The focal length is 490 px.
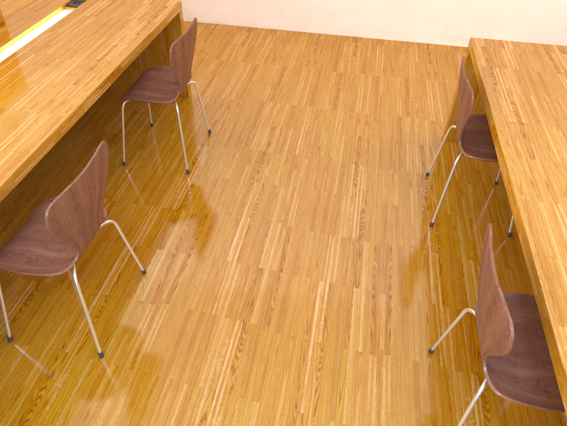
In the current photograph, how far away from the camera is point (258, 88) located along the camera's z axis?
3.36m

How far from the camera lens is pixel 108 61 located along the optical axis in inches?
88.4

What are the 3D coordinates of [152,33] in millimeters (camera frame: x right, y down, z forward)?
(-676, -928, 2535)

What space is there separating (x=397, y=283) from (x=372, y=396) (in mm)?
543

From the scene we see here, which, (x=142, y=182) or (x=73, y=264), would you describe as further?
(x=142, y=182)

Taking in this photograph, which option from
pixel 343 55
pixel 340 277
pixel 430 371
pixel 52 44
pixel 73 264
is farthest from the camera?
pixel 343 55

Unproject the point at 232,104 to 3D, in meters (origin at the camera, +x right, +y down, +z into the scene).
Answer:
(-0.33, -0.70, 3.19)

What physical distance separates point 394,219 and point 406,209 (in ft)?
0.34

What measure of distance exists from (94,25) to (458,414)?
246cm

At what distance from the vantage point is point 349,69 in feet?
11.8

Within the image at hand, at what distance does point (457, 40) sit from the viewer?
3961mm

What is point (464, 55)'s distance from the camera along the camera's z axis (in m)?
3.85

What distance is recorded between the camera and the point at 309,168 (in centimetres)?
268

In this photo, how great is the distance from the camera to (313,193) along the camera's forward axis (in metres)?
2.53

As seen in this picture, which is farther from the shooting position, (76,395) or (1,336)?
(1,336)

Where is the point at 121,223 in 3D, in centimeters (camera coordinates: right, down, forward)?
(-77, 5, 232)

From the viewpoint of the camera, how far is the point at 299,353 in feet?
5.99

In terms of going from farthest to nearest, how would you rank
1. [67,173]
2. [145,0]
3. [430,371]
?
[145,0] → [67,173] → [430,371]

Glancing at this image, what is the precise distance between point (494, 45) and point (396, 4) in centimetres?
158

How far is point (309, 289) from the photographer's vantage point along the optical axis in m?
2.05

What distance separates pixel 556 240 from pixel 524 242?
0.08 meters

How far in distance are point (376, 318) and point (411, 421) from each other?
16.6 inches
